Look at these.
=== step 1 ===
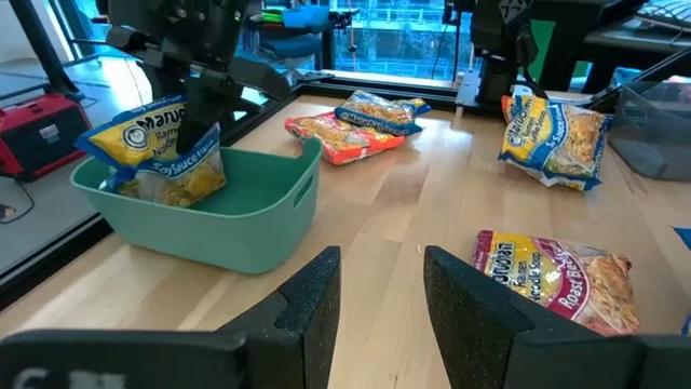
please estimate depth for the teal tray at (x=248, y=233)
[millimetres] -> In this image, the depth of the teal tray at (x=248, y=233) is roughly 276 mm.
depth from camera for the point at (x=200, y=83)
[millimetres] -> The camera sees the point at (x=200, y=83) at a depth of 310 mm.
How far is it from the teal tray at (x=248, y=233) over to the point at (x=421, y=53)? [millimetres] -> Measured point to point, the teal tray at (x=248, y=233) and the point at (x=421, y=53) are 3134 mm apart.
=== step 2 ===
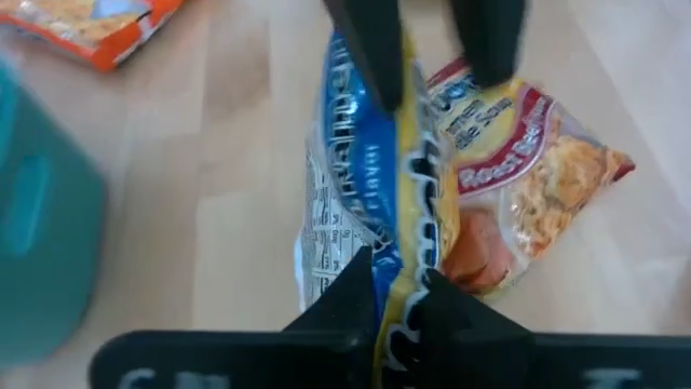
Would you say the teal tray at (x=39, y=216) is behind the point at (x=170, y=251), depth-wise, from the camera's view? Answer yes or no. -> no
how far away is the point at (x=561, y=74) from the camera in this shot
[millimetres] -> The distance between the camera and the point at (x=561, y=74) comes out to 247 mm.
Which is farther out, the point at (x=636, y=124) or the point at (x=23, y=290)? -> Comparing how far the point at (x=636, y=124) and the point at (x=23, y=290) are from the camera, the farther is the point at (x=636, y=124).
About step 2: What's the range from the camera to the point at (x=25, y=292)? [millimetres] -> The camera sees the point at (x=25, y=292) at a depth of 144 mm.
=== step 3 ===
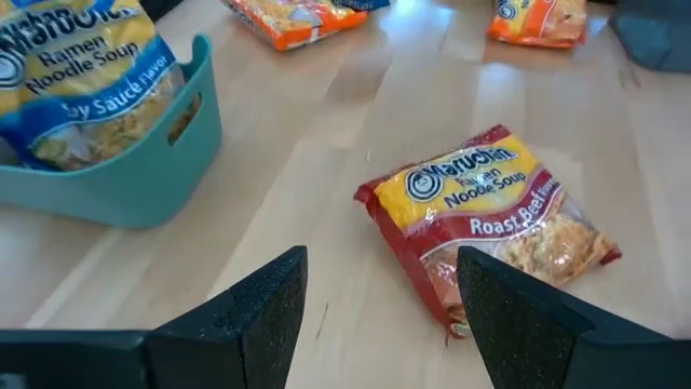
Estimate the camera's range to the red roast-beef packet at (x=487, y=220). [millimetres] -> The red roast-beef packet at (x=487, y=220) is at a depth of 210 mm.
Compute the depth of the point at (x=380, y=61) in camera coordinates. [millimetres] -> The distance between the camera and the point at (x=380, y=61) comes out to 379 mm.
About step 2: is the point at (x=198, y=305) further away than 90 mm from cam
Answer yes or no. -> yes
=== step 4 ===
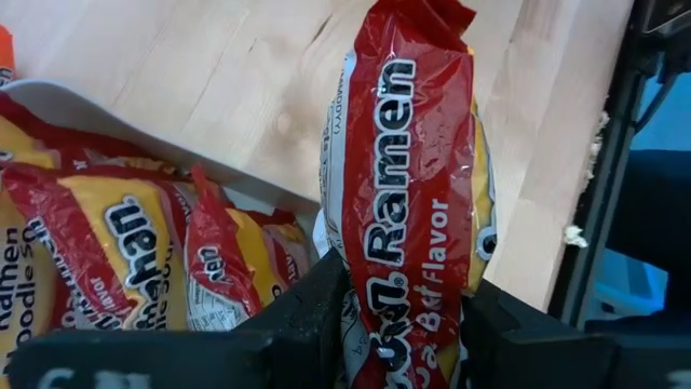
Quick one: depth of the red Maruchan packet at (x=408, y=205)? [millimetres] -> The camera sees the red Maruchan packet at (x=408, y=205) at a depth of 72 mm.
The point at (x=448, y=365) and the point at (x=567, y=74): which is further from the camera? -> Comparing how far the point at (x=448, y=365) and the point at (x=567, y=74) are from the camera, the farther is the point at (x=567, y=74).
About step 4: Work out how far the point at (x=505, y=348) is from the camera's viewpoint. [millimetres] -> The depth at the point at (x=505, y=348) is 55 mm.
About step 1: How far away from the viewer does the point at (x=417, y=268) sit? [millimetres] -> The point at (x=417, y=268) is at a depth of 318 mm.
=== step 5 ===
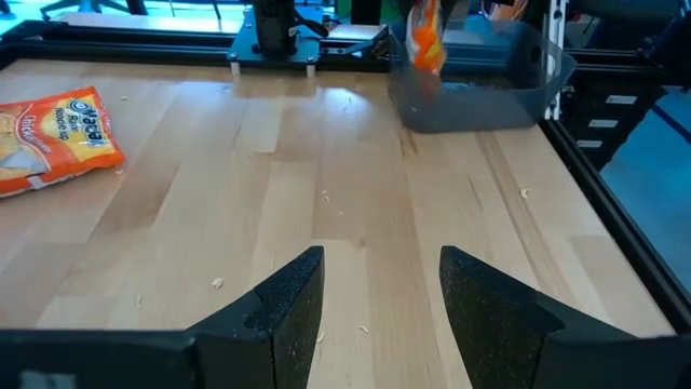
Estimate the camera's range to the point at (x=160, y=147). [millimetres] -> The distance between the camera and the point at (x=160, y=147) comes out to 383 mm.
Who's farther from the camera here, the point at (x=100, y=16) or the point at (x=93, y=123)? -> As for the point at (x=100, y=16) and the point at (x=93, y=123), the farther away is the point at (x=100, y=16).
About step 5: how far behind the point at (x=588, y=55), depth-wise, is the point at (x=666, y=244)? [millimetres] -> The camera's distance to the point at (x=666, y=244) is greater than its distance to the point at (x=588, y=55) by 814 mm.
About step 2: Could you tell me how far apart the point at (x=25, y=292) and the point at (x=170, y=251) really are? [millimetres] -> The distance from the point at (x=25, y=292) to the point at (x=170, y=251) is 65 mm.
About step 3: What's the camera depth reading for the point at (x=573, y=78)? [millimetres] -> The point at (x=573, y=78) lies at roughly 368 mm from the camera.
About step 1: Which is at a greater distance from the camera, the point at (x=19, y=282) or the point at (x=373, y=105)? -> In terms of distance to the camera, between the point at (x=19, y=282) and the point at (x=373, y=105) the larger belongs to the point at (x=373, y=105).
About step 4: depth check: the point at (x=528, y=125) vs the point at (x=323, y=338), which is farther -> Given the point at (x=528, y=125) and the point at (x=323, y=338), the farther one from the lens is the point at (x=528, y=125).
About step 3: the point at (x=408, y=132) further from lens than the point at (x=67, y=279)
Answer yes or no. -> yes
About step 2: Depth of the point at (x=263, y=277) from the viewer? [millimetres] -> Seen from the camera, the point at (x=263, y=277) lies at a depth of 194 mm.
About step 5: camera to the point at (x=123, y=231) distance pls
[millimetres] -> The distance from the camera to the point at (x=123, y=231) is 305 mm.
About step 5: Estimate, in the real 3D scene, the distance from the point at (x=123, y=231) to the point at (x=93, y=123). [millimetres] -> The straight-line distance between the point at (x=123, y=231) and the point at (x=93, y=123) is 150 mm.
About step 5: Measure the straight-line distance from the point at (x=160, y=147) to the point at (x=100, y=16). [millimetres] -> The point at (x=160, y=147) and the point at (x=100, y=16) are 372 mm apart.
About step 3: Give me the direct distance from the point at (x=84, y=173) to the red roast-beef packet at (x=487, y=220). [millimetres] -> The segment joining the point at (x=84, y=173) and the red roast-beef packet at (x=487, y=220) has a length of 224 mm.
